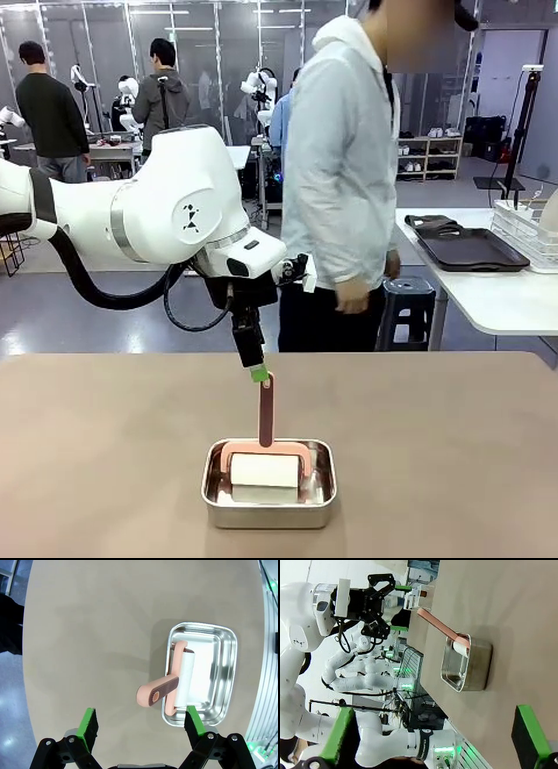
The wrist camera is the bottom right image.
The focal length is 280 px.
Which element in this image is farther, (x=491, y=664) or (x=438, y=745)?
(x=438, y=745)

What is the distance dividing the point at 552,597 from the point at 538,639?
7.3 cm

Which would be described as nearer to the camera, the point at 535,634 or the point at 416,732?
the point at 535,634

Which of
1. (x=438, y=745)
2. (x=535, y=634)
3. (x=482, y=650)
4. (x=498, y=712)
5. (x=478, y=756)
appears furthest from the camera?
(x=438, y=745)

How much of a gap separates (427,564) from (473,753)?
2.67 m

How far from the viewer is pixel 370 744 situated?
3.258ft

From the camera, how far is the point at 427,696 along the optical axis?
2244 millimetres

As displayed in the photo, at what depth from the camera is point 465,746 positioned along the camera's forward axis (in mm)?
993

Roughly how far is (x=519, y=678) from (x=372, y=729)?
0.70 m

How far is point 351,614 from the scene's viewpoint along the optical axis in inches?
23.51

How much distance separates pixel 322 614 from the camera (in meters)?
0.55

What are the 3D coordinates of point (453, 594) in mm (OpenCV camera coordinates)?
(116, -236, 927)

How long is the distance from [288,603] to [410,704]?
1.69 metres

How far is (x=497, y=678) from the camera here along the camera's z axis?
1.804 feet

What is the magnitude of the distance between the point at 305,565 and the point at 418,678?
10.101ft

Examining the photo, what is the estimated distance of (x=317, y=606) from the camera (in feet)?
1.85

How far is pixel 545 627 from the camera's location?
0.41 m

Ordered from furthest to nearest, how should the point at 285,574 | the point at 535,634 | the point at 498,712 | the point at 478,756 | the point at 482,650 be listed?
the point at 285,574
the point at 478,756
the point at 482,650
the point at 498,712
the point at 535,634

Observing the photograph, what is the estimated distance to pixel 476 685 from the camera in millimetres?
580

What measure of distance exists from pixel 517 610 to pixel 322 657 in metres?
4.06

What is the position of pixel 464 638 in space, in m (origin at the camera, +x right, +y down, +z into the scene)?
(0.098, -0.055, 0.604)

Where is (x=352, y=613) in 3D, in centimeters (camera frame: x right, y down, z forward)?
(-14.6, -11.0, 59.7)
